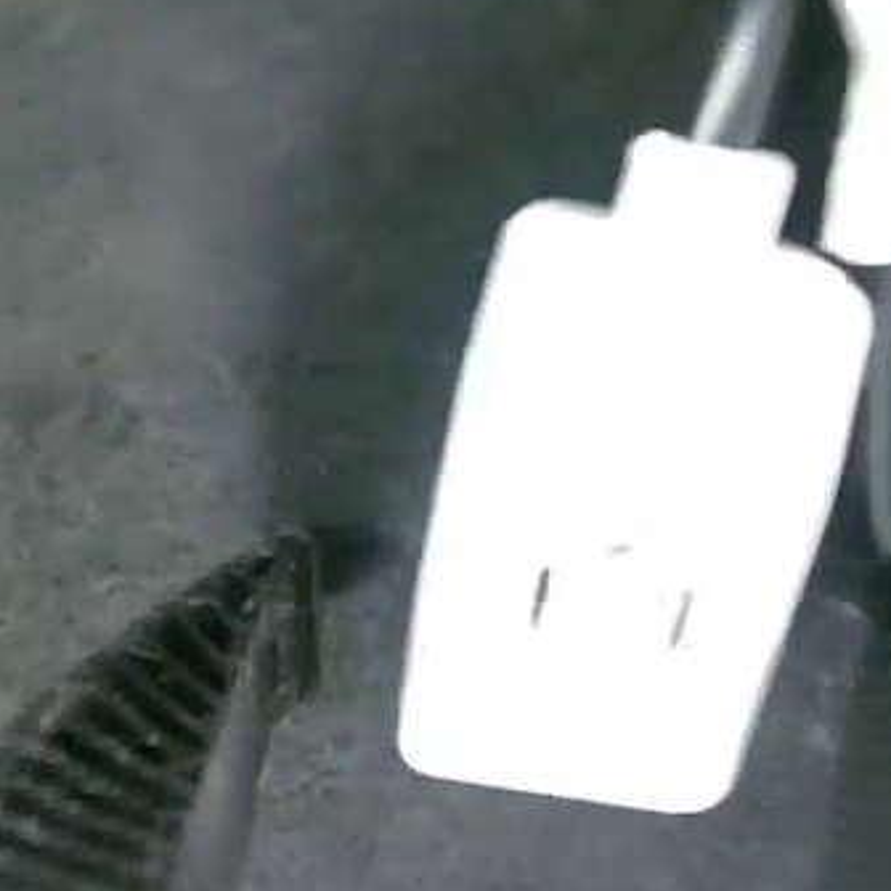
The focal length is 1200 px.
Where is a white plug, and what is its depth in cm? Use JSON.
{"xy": [635, 513], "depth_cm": 9.4}
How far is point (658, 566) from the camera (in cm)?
9.6
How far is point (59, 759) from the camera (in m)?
0.096
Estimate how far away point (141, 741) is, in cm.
9.8
